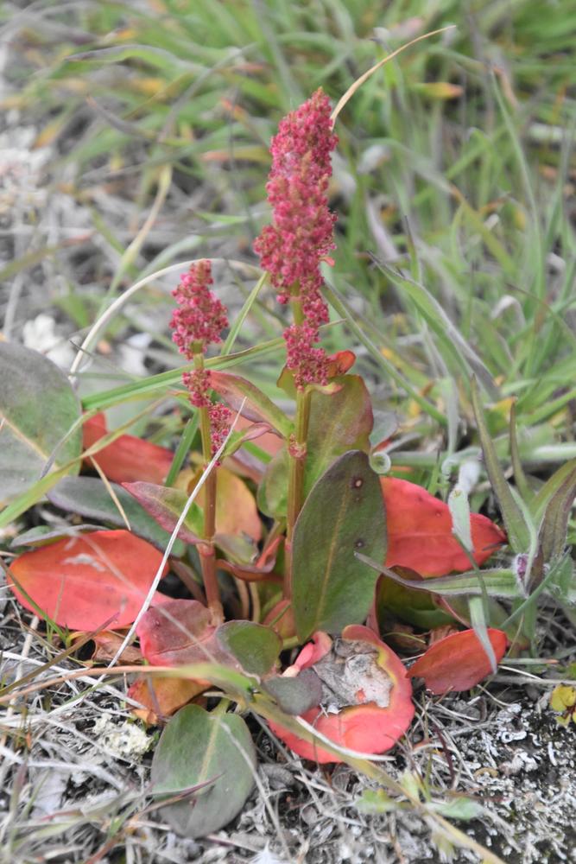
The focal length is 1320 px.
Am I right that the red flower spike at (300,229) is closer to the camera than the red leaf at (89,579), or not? Yes
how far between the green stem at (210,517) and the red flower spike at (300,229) approx 9.6 cm
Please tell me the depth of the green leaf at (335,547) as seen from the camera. Roughly 40.1 cm from the viewpoint.
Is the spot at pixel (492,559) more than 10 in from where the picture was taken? Yes
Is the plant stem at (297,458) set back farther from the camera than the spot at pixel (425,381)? No
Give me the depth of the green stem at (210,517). 39.7 cm.
